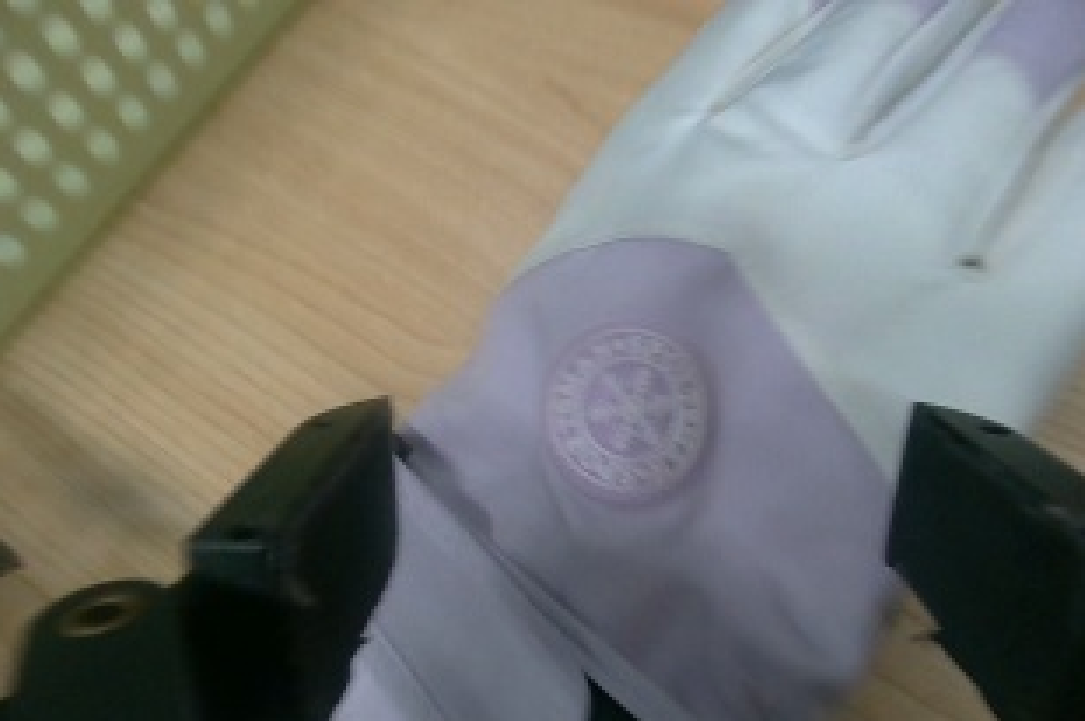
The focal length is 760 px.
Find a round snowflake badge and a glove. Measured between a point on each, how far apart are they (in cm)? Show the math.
Round snowflake badge: pixel (628, 393), depth ≈ 10.8 cm
Glove: pixel (852, 239), depth ≈ 11.5 cm
Offset in the image plane ≈ 4.2 cm
Depth offset = 11.5 - 10.8 = 0.7 cm
Total distance = √(offset in the image plane² + depth offset²) = √(4.2² + 0.7²) = 4.3 cm
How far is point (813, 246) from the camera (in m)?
0.116
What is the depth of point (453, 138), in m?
0.249
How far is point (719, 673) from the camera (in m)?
0.097
